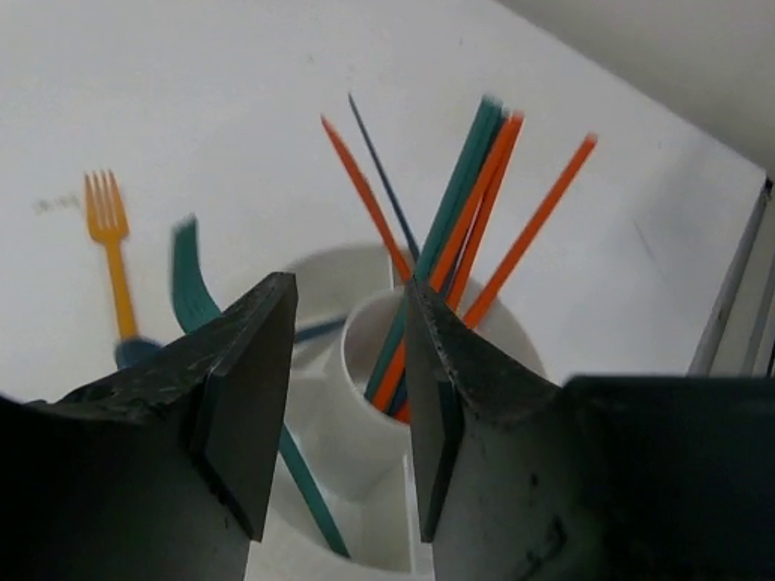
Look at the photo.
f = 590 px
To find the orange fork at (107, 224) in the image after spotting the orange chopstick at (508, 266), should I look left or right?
left
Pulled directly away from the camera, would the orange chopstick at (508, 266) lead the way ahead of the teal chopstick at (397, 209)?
no
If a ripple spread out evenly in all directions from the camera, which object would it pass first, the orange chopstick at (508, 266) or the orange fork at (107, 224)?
the orange chopstick
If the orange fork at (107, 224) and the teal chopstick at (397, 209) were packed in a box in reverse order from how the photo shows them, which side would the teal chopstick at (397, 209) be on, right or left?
left
